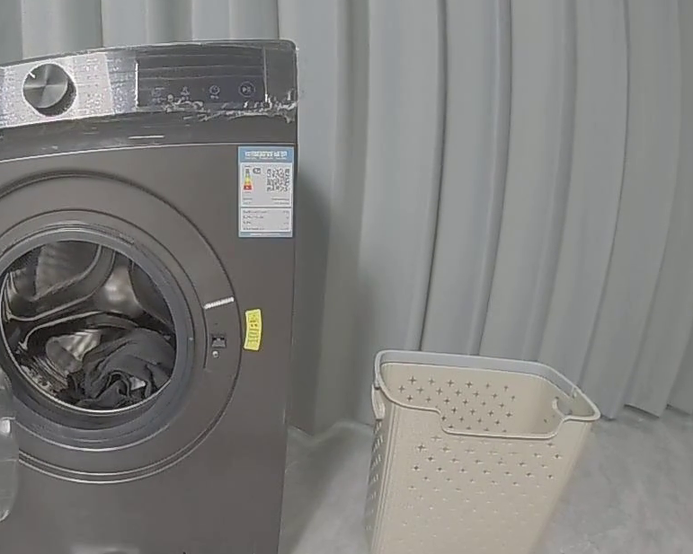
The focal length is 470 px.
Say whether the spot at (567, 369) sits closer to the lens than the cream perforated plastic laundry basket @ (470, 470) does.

No.

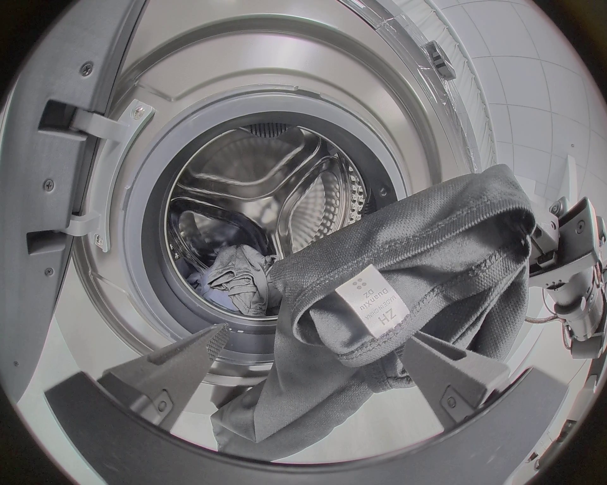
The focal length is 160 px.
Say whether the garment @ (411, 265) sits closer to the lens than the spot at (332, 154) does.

Yes.

